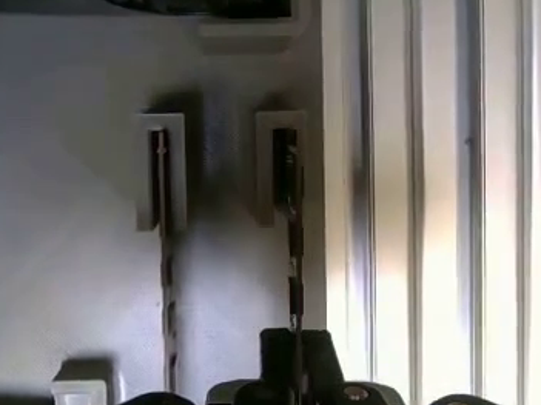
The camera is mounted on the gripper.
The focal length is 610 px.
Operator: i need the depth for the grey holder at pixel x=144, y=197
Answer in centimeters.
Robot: 18.6 cm
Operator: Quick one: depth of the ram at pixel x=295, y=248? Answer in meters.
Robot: 0.205 m
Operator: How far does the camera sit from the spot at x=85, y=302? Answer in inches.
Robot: 8.0 in
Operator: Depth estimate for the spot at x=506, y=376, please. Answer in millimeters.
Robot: 225 mm
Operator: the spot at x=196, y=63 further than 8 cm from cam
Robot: yes
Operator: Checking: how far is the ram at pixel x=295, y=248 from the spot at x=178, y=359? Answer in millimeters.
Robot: 55 mm
